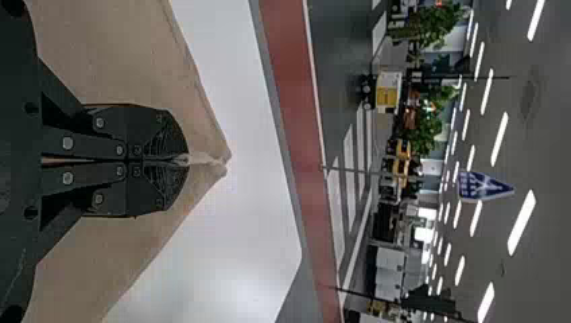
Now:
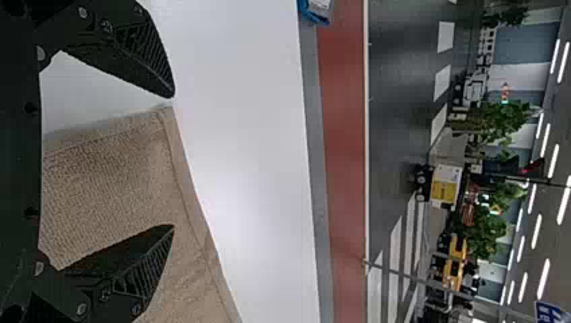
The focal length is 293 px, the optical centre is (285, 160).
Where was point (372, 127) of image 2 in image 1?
[314, 37]
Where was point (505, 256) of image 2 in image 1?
[442, 151]
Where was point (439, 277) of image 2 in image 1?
[389, 177]
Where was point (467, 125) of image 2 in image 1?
[406, 32]
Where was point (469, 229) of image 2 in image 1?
[412, 132]
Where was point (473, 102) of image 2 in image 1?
[410, 8]
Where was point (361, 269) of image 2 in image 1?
[320, 174]
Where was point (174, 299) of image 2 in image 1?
[173, 88]
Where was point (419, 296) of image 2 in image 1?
[374, 194]
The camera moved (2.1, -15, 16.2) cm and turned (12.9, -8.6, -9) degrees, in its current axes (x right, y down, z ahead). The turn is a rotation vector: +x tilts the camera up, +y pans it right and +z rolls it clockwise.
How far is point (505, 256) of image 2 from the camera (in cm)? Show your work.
Match in image 1: (442, 151)
Lens distortion: small
With the camera's turn undone = (442, 151) rotated by (-12.9, 8.6, 9) degrees = (504, 252)
Disparity in y = 252 - 256 = -4 px, too small to triangulate
Depth by eye ~ 1160.4 cm
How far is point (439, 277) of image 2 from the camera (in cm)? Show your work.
Match in image 1: (389, 177)
Lens distortion: small
With the camera's turn undone = (389, 177) rotated by (-12.9, 8.6, 9) degrees = (438, 271)
Disparity in y = 271 - 277 = -6 px, too small to triangulate
Depth by eye ~ 769.0 cm
